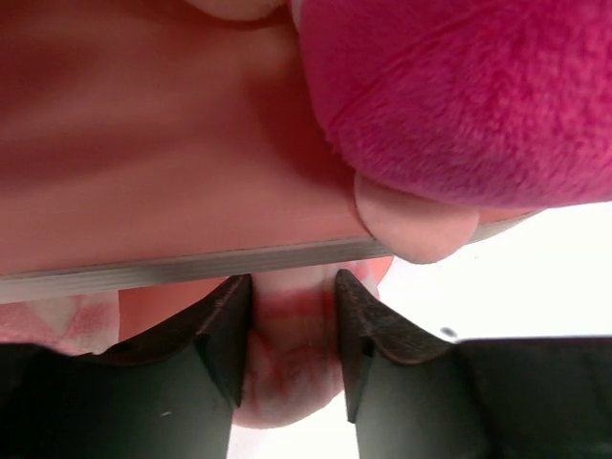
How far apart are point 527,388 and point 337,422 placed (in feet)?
0.777

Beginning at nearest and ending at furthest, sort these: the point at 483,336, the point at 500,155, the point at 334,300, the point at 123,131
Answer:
1. the point at 500,155
2. the point at 123,131
3. the point at 334,300
4. the point at 483,336

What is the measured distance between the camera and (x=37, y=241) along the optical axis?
0.202 ft

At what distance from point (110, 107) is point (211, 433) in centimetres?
7.2

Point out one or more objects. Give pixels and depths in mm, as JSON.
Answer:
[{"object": "pink striped pig", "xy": [292, 335], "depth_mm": 121}, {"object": "magenta doll", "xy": [459, 96], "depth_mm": 48}]

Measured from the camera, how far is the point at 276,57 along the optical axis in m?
0.087

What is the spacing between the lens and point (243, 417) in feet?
0.382

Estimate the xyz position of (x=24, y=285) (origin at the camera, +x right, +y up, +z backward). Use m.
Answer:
(-0.048, -0.009, -0.063)

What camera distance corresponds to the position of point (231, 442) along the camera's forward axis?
101mm

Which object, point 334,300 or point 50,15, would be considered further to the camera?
point 334,300

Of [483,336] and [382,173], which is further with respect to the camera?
[483,336]

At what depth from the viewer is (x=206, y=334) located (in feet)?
0.270

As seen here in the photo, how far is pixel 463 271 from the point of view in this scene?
0.309m

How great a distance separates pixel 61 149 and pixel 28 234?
1.7cm

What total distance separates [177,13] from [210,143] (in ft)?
0.115

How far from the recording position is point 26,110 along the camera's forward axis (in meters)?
0.069

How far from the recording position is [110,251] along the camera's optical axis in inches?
2.51

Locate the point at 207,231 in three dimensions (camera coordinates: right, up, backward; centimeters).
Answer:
(-1.9, 0.1, -6.9)
